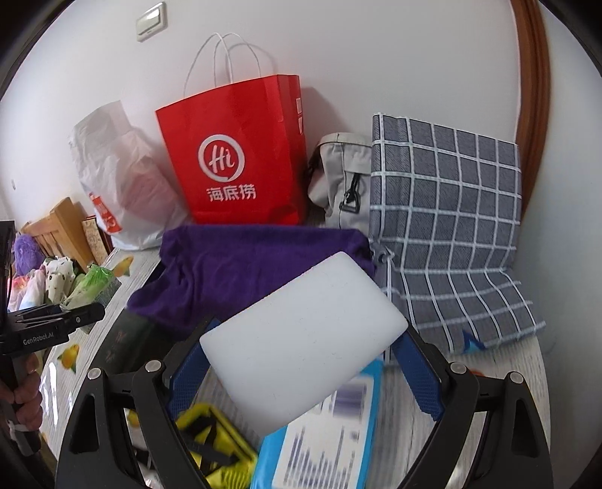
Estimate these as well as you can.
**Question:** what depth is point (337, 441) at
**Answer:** Estimated at 0.136 m.

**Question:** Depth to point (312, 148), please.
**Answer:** I'd estimate 0.415 m.

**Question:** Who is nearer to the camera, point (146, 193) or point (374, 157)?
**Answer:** Point (374, 157) is nearer.

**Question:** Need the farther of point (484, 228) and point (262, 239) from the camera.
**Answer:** Point (262, 239), by depth.

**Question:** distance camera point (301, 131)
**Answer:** The camera is 0.363 m from point (301, 131).

